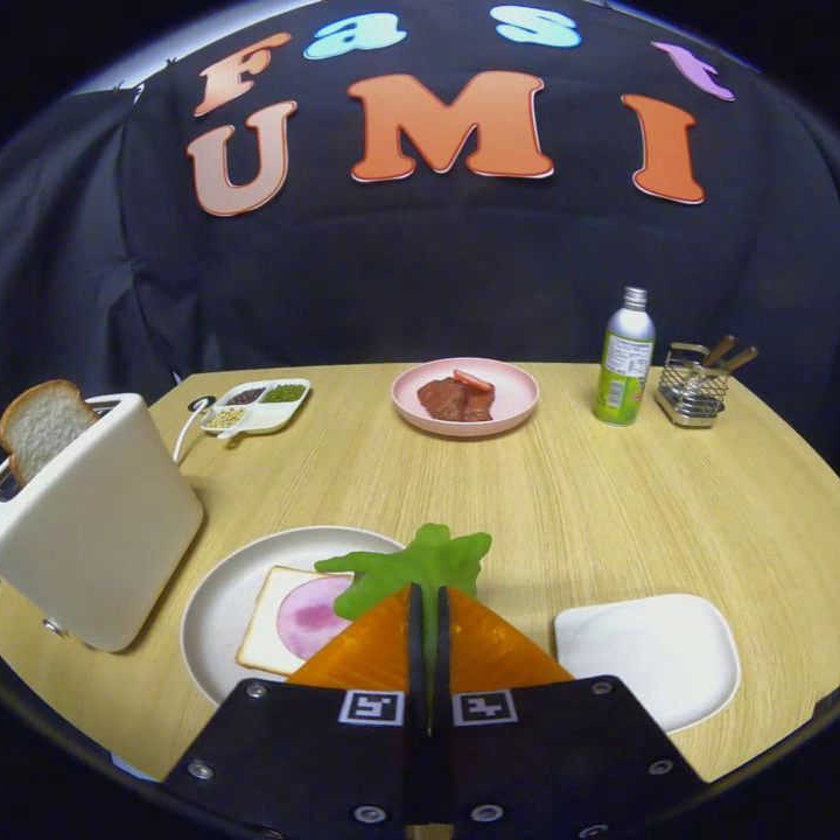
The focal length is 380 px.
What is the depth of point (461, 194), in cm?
55.7
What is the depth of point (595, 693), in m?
0.061
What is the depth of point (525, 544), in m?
0.314
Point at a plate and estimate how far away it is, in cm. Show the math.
Position in the image: (517, 392)
Opposite edges: (391, 397), (537, 397)
Apparent size = 537 - 391 = 146 px
True size ~ 20.7 cm
Depth = focal length * true size / apparent size = 380 * 20.7 / 146 = 53.9 cm
